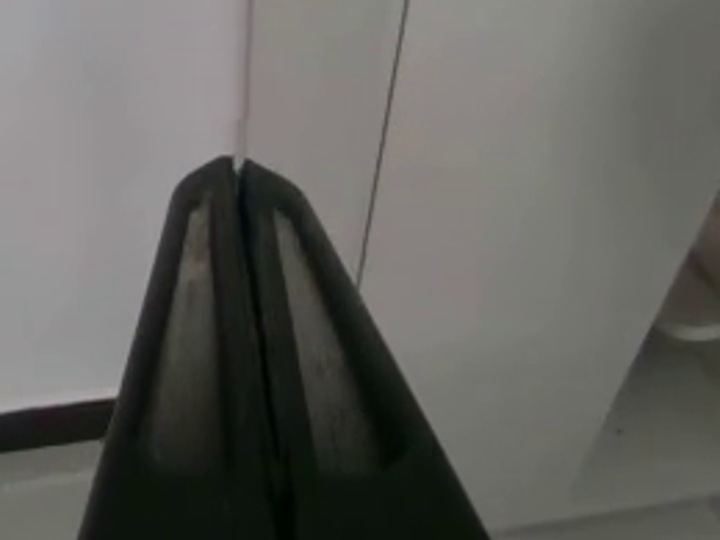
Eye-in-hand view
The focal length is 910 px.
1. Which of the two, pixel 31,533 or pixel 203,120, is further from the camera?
It would be pixel 31,533.
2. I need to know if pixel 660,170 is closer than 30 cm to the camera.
No.
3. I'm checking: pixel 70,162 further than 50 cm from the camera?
Yes.
